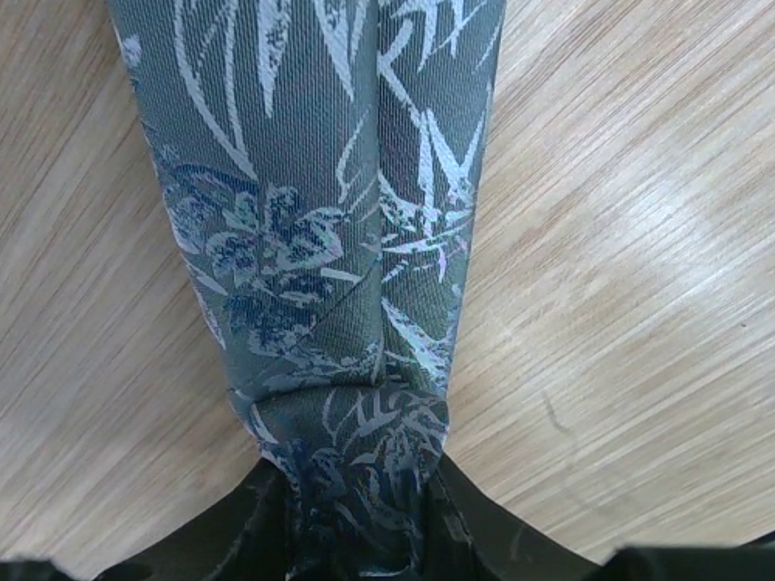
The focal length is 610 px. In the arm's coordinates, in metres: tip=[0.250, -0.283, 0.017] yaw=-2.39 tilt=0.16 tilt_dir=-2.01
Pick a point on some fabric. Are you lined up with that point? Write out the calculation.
Fabric: pixel (313, 115)
Where the gripper would land: (358, 434)
Offset right in the image ~ -0.007 m
Offset up in the image ~ 0.088 m
Image right, in the arm's axes = (cos(yaw), sin(yaw)) = (cos(-2.39), sin(-2.39)) = (-0.731, -0.683)
Image up, in the arm's axes = (-sin(yaw), cos(yaw)) = (0.683, -0.731)
Move = offset right * image right + offset up * image up = -0.007 * (-0.731, -0.683) + 0.088 * (0.683, -0.731) = (0.065, -0.060) m
Target = tip + move = (0.250, -0.283) + (0.065, -0.060) = (0.315, -0.343) m
Distance to move = sqrt(0.065**2 + (-0.060)**2) = 0.088 m
Lined up (within 0.02 m)? 0.088 >= 0.02, so no
